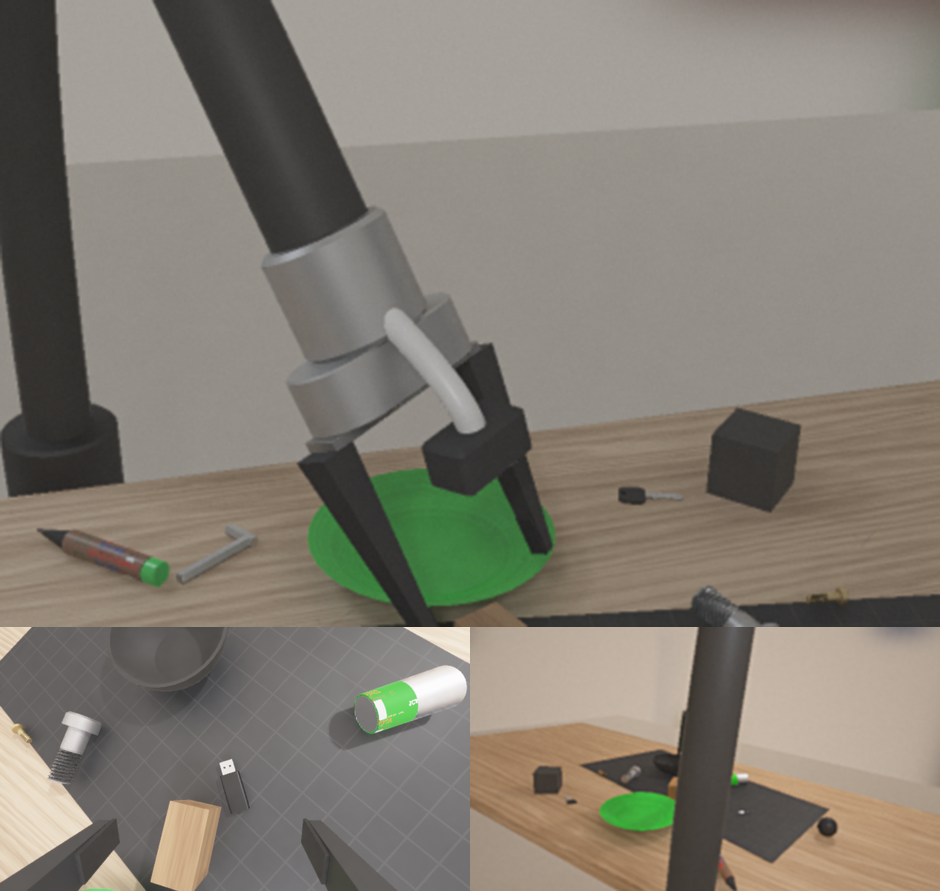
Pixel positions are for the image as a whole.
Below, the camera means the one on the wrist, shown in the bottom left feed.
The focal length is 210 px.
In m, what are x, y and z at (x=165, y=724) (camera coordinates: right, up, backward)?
(-0.071, 0.035, -0.215)

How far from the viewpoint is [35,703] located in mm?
247

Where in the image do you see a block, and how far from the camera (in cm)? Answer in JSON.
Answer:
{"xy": [186, 845], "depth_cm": 15.2}

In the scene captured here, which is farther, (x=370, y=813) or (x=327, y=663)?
(x=327, y=663)

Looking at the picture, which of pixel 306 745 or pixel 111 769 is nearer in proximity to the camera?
pixel 306 745

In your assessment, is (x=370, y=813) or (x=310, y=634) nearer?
(x=370, y=813)

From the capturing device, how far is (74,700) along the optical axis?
0.783ft

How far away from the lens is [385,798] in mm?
171

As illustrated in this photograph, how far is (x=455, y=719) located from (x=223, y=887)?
23.7 centimetres

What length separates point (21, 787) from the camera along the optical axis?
233 millimetres

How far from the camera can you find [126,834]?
0.202m

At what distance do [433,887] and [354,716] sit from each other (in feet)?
0.468

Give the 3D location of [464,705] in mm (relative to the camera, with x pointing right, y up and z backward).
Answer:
(188, 44, -173)

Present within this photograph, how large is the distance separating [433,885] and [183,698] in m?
0.261

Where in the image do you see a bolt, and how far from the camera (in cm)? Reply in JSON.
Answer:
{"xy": [73, 746], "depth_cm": 20.2}

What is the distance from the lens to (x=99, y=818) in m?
0.209

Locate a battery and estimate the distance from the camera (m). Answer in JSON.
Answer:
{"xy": [410, 699], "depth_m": 0.150}

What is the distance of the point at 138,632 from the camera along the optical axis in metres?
0.216

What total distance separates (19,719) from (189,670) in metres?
0.212

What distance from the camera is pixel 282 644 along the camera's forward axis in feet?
0.684

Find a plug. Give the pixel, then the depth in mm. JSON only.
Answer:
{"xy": [233, 787], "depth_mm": 184}
